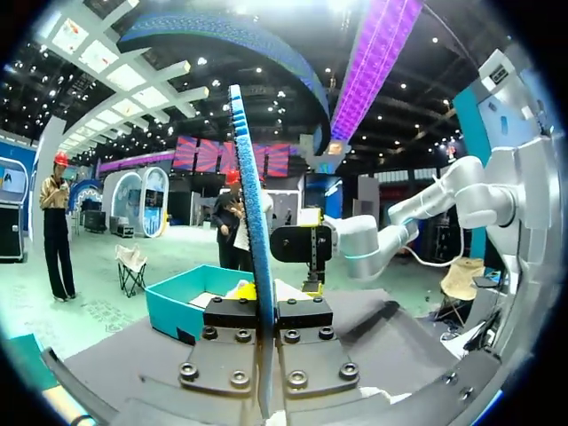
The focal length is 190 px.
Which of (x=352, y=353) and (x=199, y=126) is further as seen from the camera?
(x=199, y=126)

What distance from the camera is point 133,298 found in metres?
1.669

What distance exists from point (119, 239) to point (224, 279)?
539.2 centimetres

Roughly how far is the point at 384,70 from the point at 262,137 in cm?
443.8

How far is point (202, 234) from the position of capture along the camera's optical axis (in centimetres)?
590.9

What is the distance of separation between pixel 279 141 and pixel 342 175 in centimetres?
244.8

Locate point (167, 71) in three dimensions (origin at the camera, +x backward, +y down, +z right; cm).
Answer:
(-275.7, -316.6, -246.6)

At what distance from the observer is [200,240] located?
18.324 feet

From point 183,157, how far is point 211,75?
346.0 cm

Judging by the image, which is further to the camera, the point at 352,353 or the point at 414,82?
the point at 414,82

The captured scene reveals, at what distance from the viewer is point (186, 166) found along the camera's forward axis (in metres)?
6.086

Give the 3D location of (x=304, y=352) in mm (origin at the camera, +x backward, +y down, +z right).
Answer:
(-52, 50, 10)

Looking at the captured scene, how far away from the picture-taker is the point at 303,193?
6.056 meters

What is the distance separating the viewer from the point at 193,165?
6132mm

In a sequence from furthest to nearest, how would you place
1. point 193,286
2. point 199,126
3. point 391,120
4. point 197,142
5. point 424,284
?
point 197,142 > point 199,126 > point 391,120 > point 424,284 > point 193,286

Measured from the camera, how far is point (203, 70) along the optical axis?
3.226 metres

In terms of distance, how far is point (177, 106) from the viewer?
160.04 inches

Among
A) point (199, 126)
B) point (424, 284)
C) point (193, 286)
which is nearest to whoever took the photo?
point (193, 286)

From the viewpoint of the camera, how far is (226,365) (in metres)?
0.047

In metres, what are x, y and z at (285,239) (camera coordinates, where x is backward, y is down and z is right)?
(-0.336, 0.048, 0.014)

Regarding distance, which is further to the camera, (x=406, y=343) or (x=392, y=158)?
(x=392, y=158)

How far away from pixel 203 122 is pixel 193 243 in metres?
3.873

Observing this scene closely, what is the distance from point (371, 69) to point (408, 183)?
13.648 ft
